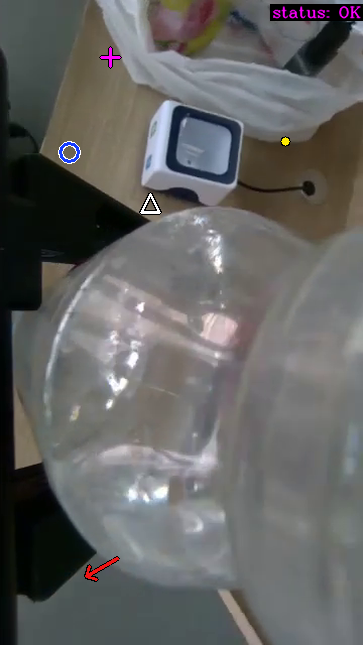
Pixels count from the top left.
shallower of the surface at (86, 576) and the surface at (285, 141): surface at (285, 141)
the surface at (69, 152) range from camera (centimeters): 39
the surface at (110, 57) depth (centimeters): 42
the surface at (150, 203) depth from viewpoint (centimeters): 42
